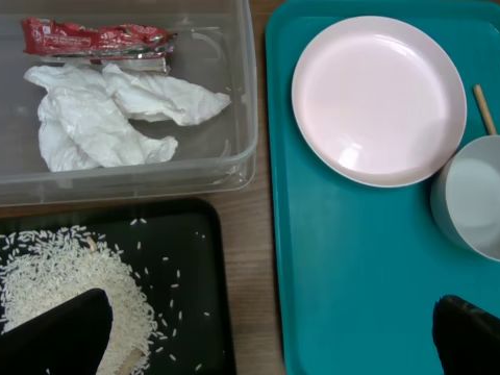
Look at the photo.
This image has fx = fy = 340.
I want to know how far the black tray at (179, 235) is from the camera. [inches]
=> 12.7 inches
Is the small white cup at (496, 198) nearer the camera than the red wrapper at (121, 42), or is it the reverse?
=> The red wrapper
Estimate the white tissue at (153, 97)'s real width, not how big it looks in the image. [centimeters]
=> 4.1 centimeters
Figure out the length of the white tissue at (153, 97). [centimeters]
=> 9.9 centimeters
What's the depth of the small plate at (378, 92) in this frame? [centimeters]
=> 37.0 centimeters
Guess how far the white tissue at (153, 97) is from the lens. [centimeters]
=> 29.7 centimeters
